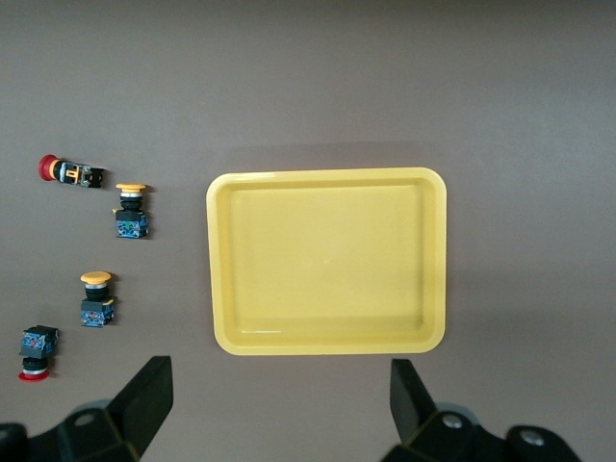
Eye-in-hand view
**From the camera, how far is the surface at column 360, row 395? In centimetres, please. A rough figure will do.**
58 cm

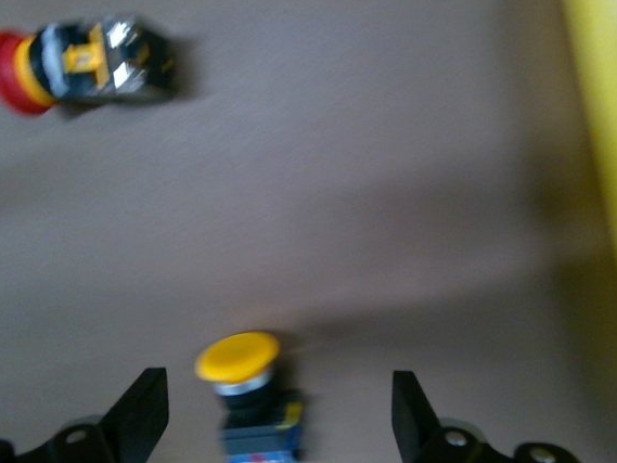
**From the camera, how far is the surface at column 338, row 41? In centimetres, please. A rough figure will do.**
19 cm

